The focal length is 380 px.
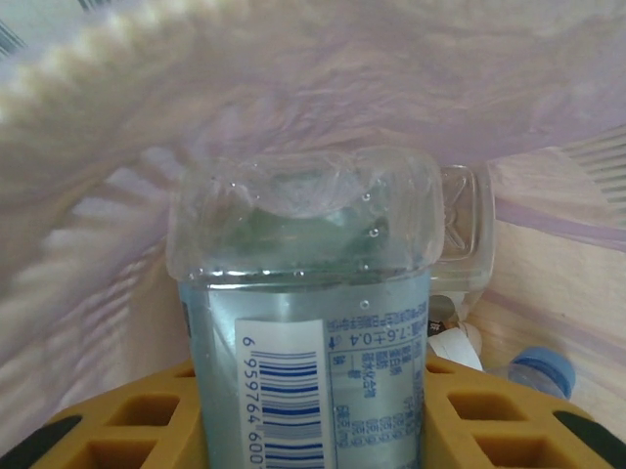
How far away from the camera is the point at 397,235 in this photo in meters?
0.064

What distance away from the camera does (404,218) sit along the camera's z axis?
6.6 centimetres

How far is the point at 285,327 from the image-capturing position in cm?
5.7

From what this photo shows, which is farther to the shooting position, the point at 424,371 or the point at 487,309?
the point at 487,309

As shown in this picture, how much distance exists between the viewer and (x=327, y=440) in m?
0.057

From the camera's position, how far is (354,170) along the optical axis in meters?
0.069

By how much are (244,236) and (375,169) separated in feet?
0.087

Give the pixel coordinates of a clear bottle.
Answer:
[305, 293]

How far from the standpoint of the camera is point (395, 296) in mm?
60

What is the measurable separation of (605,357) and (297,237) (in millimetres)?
212

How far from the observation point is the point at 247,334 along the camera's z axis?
58 mm

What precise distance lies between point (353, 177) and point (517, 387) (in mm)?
50

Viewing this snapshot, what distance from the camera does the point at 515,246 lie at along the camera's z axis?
0.739 feet

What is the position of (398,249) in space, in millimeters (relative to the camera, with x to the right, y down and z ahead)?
(15, 3, 63)

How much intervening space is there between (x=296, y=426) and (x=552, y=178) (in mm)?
183

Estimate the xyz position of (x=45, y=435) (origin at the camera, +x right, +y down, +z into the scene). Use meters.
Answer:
(-0.042, 0.032, 0.060)

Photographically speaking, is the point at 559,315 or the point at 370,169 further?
the point at 559,315

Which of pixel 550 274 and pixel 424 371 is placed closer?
pixel 424 371
